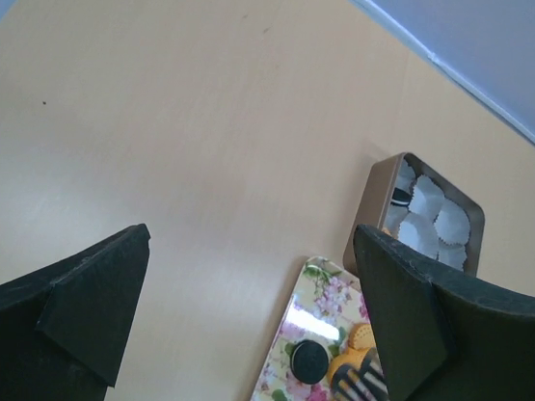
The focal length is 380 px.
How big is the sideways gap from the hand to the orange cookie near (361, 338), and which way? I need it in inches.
It's 4.9 inches right.
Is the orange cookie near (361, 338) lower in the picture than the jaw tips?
Yes.
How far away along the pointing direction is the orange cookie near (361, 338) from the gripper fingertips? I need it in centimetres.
Still 6.8 centimetres.
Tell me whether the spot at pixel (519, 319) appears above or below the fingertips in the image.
In the image, the spot at pixel (519, 319) is below the fingertips.
